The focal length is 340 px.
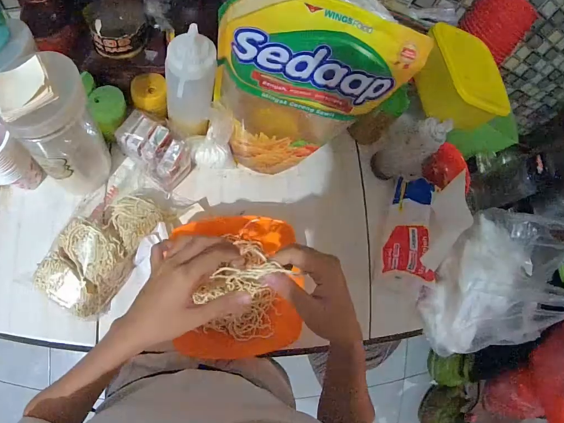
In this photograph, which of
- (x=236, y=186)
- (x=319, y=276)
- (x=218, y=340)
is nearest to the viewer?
(x=319, y=276)

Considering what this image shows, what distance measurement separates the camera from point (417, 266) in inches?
18.76

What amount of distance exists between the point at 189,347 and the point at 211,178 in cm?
23.8

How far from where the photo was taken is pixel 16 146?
0.280m

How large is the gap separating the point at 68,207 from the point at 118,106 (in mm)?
164

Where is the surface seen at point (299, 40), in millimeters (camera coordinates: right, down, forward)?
(25, -155, 290)

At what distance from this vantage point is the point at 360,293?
1.699 ft

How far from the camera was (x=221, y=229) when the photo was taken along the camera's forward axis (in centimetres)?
41.1

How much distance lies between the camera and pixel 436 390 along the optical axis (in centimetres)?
141.3

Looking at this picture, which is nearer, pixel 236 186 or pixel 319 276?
pixel 319 276

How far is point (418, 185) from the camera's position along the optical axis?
53.6 cm

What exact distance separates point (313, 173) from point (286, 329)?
23.5 centimetres

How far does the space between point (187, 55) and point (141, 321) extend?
0.878 ft

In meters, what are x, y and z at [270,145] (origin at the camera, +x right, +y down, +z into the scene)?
(-0.013, -0.081, 0.420)

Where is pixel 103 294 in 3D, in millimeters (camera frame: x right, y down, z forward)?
(-213, 106, 371)

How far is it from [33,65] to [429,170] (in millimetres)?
577

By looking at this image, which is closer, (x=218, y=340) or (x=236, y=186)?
(x=218, y=340)

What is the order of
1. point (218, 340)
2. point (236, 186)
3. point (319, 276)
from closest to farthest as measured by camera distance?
point (319, 276)
point (218, 340)
point (236, 186)

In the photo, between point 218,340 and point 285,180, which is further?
point 285,180

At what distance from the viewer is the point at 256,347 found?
0.422 metres

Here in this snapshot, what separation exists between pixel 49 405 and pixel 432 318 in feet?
1.802

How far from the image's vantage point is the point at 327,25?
0.273m

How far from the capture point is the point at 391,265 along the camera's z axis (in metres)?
0.498
